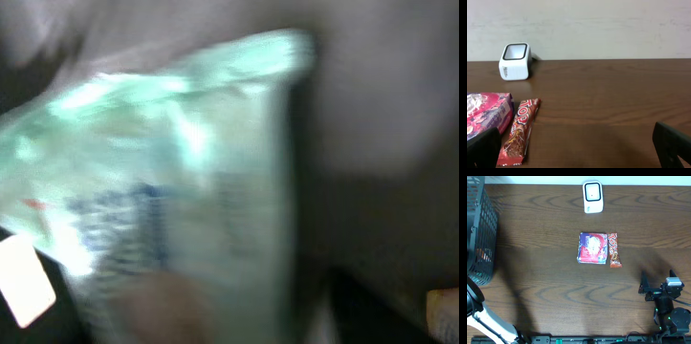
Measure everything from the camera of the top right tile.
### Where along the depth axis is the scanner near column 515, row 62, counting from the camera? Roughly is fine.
18 inches

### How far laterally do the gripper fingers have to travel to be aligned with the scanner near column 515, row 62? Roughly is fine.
Left: 7 inches

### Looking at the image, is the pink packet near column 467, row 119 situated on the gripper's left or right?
Left

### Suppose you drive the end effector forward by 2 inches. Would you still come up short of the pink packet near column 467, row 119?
Yep

